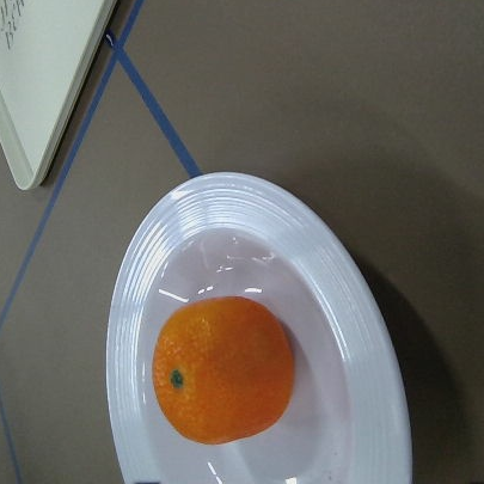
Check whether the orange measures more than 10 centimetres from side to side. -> nope
